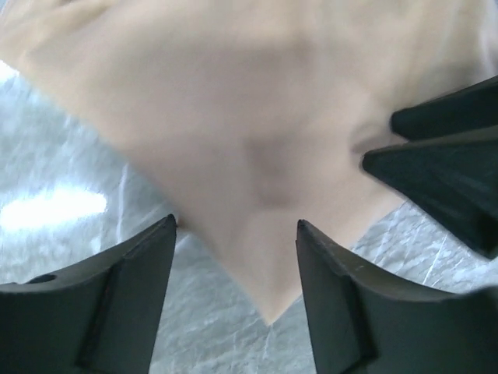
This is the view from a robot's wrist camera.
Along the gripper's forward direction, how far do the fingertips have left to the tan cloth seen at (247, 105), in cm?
7.2 cm
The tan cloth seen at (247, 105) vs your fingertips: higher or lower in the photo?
higher
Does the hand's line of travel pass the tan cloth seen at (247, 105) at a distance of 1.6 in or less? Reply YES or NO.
YES
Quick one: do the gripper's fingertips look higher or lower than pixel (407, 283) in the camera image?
higher
